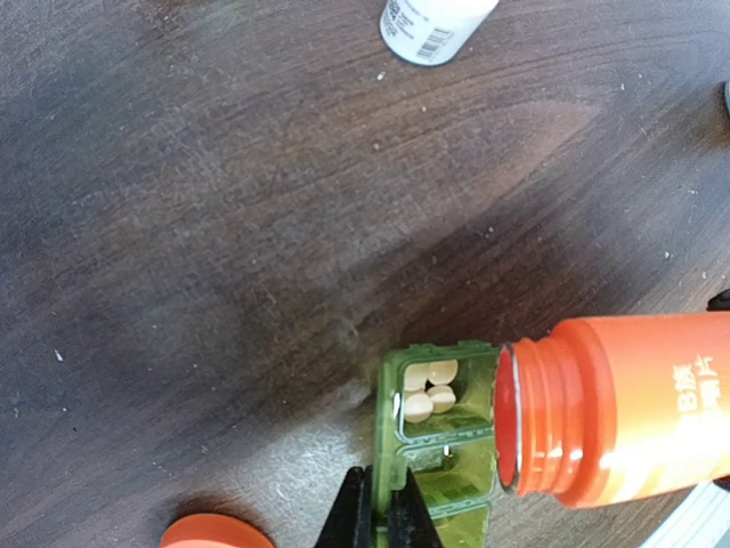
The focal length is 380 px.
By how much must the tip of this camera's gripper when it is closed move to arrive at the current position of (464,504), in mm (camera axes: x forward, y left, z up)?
(13, -27, -16)

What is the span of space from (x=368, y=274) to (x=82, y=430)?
128 mm

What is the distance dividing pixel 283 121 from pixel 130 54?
0.07m

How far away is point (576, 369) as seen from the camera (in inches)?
3.00

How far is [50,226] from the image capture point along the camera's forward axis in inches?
4.20

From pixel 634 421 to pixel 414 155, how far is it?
0.358 ft

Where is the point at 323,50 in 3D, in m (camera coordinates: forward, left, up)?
(0.124, 0.019, 0.087)

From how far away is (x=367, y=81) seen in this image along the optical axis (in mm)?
128

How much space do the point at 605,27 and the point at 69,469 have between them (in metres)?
0.33

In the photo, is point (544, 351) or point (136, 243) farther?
point (136, 243)

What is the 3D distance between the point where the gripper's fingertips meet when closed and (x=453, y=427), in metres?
0.03

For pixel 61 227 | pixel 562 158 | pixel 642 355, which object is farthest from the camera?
pixel 562 158

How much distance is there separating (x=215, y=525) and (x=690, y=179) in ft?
0.96

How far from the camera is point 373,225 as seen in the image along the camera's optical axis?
0.430 ft

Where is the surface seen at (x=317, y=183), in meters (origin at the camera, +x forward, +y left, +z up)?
(0.126, 0.019, 0.035)

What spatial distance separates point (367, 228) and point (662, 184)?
16.1 centimetres

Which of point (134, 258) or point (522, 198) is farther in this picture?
point (522, 198)

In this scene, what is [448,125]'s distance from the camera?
13.5 centimetres

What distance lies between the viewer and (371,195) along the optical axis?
130mm

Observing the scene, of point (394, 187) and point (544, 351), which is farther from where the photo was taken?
point (394, 187)

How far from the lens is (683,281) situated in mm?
167

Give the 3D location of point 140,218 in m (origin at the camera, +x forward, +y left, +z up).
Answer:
(0.115, 0.081, 0.023)

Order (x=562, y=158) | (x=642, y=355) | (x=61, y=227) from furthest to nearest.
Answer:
(x=562, y=158) → (x=61, y=227) → (x=642, y=355)

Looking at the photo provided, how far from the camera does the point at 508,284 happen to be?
14.3cm

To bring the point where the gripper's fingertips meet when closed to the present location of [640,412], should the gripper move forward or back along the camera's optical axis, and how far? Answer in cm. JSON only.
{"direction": "back", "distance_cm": 2.8}

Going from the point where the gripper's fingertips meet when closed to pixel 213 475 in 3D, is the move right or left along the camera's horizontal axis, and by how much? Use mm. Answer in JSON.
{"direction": "left", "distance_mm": 62}

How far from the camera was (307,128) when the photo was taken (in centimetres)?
12.5
